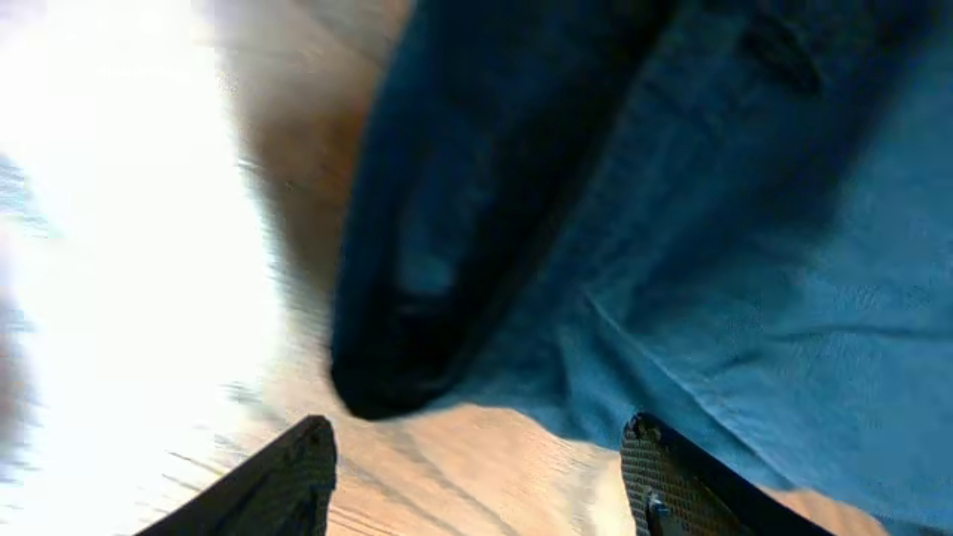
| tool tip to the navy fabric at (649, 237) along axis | 0.031 meters |
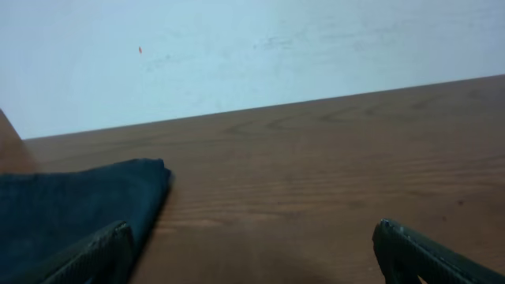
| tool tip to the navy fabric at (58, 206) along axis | 0.195 meters |
